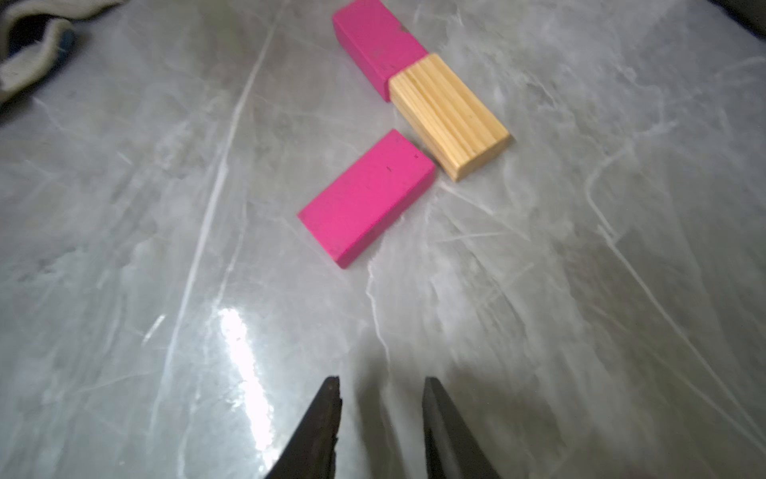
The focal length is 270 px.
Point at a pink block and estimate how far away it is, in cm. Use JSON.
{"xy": [347, 216], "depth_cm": 11.7}
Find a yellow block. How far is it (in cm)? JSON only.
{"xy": [464, 135], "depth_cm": 12.4}
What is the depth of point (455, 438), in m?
0.07
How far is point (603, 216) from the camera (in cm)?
12.0
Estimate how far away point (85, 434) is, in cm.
11.6
